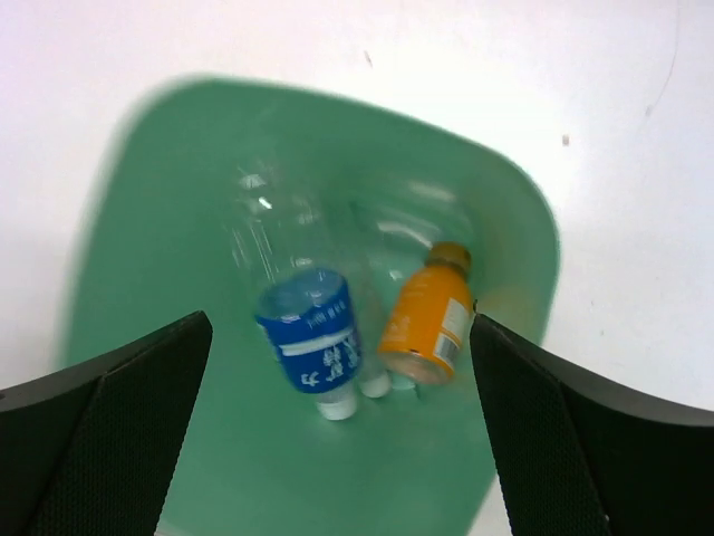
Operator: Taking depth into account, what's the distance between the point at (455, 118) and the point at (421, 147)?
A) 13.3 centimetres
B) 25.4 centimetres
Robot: B) 25.4 centimetres
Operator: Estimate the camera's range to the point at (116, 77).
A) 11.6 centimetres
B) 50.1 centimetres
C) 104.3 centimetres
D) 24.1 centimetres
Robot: B) 50.1 centimetres
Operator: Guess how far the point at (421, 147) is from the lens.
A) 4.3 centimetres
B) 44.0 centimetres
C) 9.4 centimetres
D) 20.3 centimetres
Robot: D) 20.3 centimetres
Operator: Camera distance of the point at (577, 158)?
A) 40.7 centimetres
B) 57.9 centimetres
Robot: A) 40.7 centimetres
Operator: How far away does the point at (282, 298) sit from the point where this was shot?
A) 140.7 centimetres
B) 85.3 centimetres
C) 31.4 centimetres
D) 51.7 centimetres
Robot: C) 31.4 centimetres
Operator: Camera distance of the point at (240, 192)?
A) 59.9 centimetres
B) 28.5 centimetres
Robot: B) 28.5 centimetres
